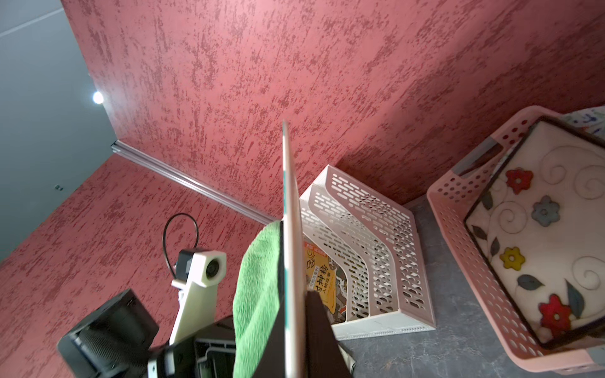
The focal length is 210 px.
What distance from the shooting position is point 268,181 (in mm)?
759

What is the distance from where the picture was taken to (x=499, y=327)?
26.5cm

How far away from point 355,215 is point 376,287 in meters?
0.172

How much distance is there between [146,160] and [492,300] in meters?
1.065

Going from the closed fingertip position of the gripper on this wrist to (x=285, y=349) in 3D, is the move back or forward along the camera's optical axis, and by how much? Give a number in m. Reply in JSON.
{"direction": "back", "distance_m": 0.032}

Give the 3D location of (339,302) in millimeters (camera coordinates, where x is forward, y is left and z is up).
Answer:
(583, -113, -302)

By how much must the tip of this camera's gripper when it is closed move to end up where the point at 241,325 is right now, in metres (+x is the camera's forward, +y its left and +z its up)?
(0.051, 0.040, -0.040)

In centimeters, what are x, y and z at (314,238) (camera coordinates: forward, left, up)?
(58.5, -4.5, -13.9)

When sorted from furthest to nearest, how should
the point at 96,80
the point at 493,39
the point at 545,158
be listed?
the point at 96,80 > the point at 493,39 > the point at 545,158

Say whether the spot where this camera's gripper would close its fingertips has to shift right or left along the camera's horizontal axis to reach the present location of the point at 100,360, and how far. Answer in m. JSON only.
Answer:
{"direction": "left", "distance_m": 0.196}

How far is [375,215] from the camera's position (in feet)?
1.626

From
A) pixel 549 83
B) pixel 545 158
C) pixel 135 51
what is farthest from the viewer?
pixel 135 51

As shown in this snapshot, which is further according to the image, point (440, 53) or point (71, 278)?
point (71, 278)

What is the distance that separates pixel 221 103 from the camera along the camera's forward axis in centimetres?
54.0

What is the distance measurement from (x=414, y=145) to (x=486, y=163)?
0.136 m

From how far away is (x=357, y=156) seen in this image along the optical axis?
1.843ft

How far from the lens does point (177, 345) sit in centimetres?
19.1

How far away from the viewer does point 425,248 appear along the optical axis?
50.0 centimetres

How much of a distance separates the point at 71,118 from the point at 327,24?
264.1 centimetres

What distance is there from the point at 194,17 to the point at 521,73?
57.4cm

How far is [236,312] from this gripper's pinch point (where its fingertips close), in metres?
0.081

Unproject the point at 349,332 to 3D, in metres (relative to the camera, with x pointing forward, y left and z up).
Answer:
(0.545, -0.132, -0.354)

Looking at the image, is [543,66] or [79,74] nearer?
[543,66]

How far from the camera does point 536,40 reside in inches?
12.07

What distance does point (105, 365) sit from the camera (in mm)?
209

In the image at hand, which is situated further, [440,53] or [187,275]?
[440,53]

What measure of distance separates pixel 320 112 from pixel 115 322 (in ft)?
1.527
